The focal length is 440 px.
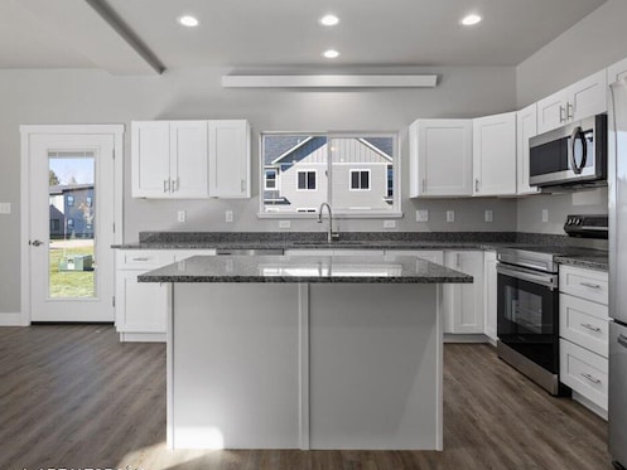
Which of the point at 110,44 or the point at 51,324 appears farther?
the point at 51,324

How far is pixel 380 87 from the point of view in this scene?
4.53m

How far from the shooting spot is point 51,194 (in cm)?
460

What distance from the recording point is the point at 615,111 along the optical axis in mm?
1940

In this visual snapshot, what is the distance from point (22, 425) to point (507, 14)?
14.1ft

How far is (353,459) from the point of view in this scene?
2043 millimetres

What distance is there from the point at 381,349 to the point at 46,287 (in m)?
4.03

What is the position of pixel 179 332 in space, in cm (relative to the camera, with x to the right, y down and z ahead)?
(-65, 47, 211)

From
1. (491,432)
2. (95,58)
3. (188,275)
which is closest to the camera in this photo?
(188,275)

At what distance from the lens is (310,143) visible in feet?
17.0

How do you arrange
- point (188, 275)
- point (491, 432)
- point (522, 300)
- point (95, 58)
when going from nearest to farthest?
1. point (188, 275)
2. point (491, 432)
3. point (522, 300)
4. point (95, 58)

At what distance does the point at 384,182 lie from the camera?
555cm

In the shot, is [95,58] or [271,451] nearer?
[271,451]

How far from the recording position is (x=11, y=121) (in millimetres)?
4590

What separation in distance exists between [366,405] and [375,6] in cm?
279

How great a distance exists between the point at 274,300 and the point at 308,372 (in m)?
0.38

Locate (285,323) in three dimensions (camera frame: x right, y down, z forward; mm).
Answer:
(-136, 426, 2115)

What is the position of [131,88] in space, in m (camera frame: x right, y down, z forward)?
(-1.93, -1.55, 4.56)

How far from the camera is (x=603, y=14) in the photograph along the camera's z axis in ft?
10.9

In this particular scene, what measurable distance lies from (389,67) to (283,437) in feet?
12.3

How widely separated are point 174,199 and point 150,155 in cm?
55

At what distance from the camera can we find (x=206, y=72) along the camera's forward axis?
14.9 ft

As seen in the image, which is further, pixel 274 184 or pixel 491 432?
pixel 274 184
